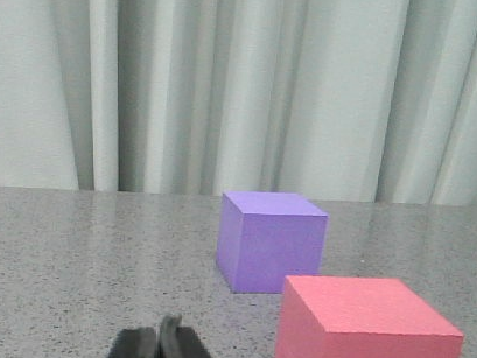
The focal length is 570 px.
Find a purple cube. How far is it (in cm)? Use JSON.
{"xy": [272, 232], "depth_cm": 39.1}
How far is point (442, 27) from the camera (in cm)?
62.7
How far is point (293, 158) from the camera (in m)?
0.68
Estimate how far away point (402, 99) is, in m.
0.66
